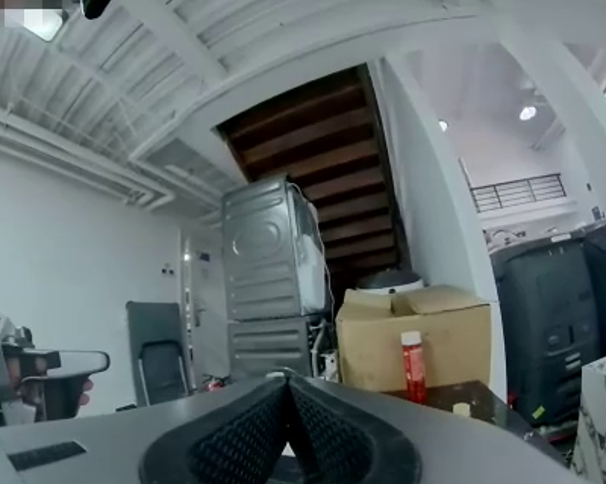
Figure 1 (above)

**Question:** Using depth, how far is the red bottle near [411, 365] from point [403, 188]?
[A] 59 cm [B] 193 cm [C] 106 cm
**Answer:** B

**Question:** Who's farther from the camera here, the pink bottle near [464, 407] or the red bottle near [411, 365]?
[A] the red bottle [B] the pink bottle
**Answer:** A

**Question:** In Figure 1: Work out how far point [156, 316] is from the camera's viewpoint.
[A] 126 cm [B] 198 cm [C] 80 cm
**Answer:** B

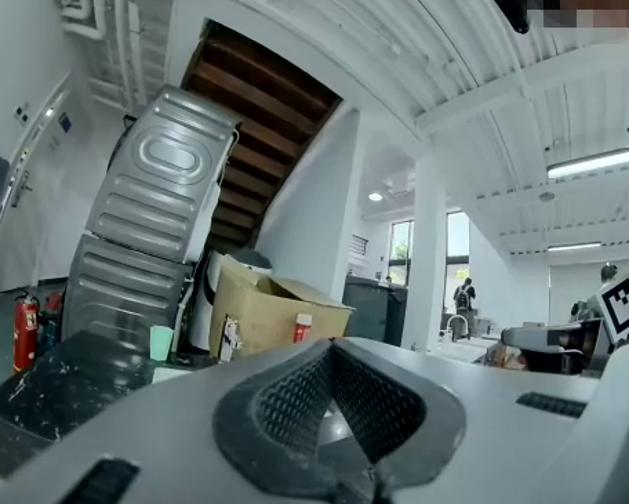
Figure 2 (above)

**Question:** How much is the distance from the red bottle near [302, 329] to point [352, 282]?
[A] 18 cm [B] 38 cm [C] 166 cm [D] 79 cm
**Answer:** D

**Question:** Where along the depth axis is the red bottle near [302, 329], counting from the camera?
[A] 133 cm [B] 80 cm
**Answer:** B

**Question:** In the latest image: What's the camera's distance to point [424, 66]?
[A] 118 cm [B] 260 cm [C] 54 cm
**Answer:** A

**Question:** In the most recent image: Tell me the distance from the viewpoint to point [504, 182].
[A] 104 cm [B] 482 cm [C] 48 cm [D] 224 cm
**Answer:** D

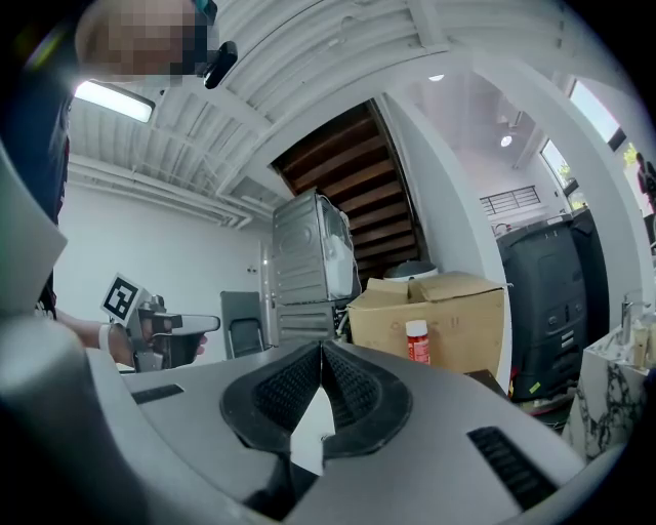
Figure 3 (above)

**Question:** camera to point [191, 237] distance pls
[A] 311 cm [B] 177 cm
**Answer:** B

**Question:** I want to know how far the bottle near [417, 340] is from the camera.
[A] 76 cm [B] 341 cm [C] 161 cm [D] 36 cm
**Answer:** D

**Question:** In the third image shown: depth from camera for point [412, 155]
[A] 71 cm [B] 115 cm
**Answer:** B

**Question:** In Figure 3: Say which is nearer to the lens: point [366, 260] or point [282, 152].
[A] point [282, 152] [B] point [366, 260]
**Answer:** A

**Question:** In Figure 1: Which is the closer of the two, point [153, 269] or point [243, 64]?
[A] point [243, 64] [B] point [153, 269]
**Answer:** A

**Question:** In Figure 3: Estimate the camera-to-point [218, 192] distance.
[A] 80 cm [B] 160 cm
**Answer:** B

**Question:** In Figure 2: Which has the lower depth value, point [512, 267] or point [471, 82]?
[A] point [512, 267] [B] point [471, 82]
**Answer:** B

